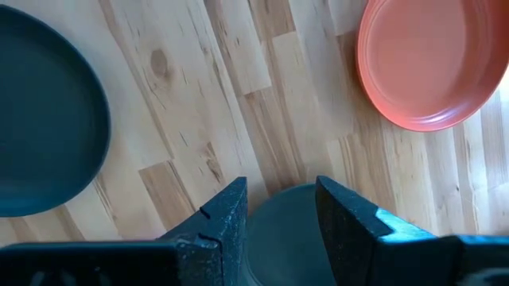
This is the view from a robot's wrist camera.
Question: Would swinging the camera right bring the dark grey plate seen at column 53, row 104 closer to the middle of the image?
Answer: no

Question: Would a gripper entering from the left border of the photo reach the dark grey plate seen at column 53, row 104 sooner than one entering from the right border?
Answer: yes

